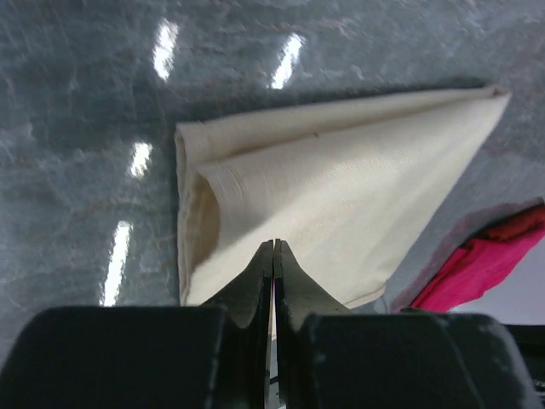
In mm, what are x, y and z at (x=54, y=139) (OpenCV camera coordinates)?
(-80, -24, 119)

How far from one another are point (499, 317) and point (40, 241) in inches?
36.28

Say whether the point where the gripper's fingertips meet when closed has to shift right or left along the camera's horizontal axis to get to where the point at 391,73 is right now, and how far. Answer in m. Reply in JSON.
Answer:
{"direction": "right", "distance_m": 0.065}

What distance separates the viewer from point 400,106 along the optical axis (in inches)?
7.78

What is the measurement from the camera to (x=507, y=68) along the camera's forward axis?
0.245m

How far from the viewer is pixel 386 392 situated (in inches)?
1.14

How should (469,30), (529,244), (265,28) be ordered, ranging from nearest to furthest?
(265,28), (469,30), (529,244)

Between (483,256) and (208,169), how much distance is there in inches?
19.50

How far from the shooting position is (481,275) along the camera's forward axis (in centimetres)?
56.6

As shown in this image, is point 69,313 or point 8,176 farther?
point 8,176

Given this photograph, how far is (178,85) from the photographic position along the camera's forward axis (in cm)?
12.9

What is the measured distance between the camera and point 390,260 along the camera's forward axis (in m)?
0.352

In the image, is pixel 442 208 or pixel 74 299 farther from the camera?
pixel 442 208

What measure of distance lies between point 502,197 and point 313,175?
0.408 m

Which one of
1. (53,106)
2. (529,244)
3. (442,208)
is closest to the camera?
(53,106)

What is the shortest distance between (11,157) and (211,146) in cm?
7.2

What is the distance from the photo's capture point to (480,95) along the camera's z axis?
9.01 inches

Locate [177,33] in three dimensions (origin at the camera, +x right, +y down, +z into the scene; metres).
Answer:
(-0.035, -0.061, 0.117)

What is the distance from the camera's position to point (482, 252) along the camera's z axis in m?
0.490

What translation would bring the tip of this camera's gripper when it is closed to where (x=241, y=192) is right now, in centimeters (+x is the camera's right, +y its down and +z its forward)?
(-1.5, -2.5, 0.2)

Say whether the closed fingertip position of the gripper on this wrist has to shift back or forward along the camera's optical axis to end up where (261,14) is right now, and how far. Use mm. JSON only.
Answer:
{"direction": "back", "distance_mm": 22}

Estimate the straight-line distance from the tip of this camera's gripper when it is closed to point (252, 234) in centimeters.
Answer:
2.4

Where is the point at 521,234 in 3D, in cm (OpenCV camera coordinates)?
(39.6, 4.7, 53.5)

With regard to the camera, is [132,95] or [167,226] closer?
[132,95]

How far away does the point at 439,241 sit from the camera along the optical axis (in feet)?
1.422

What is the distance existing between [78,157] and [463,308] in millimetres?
917

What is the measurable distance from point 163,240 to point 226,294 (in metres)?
0.104
